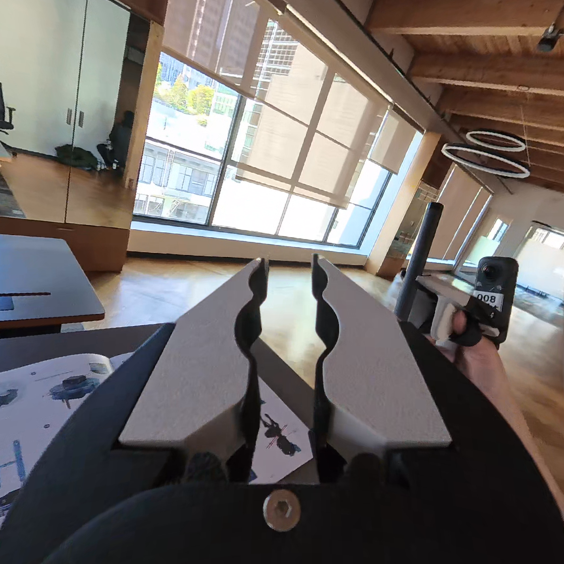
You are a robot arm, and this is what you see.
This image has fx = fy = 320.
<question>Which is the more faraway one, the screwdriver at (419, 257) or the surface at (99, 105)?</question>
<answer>The surface at (99, 105).</answer>
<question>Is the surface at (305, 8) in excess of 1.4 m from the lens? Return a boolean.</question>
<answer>True</answer>
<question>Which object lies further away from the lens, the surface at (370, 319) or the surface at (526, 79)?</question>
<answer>The surface at (526, 79).</answer>
